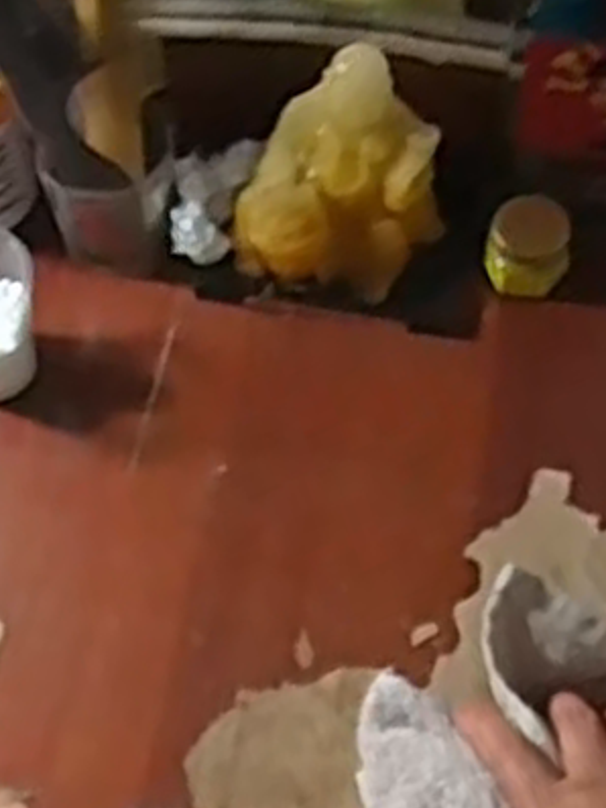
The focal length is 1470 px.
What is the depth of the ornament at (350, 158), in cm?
72.1
